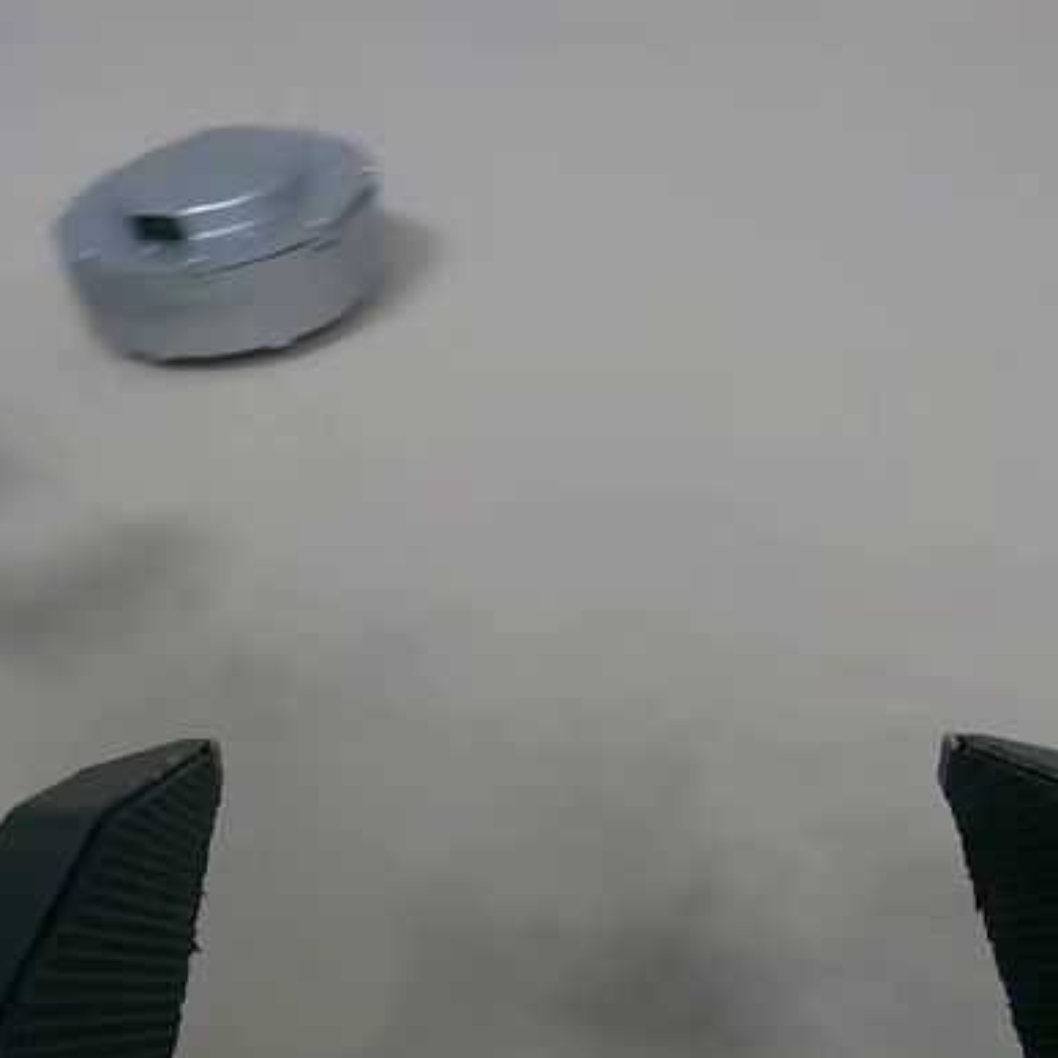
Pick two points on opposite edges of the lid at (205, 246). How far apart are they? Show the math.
Physical span ≈ 8.5 cm
Edges: (67, 269), (381, 217)
Span in the image = √((381 − 67)² + (269 − 217)²) = 318 px
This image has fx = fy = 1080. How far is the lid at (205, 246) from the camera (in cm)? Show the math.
Distance from the camera = focal length × physical span ÷ span in the image = 1080 × 8.5 ÷ 318 = 28.9 cm
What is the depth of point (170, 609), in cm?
22.2
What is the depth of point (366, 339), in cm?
28.9
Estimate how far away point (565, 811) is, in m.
0.173
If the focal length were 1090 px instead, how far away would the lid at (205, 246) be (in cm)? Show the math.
Distance from the camera = focal length × physical span ÷ span in the image = 1090 × 8.5 ÷ 318 = 29.1 cm
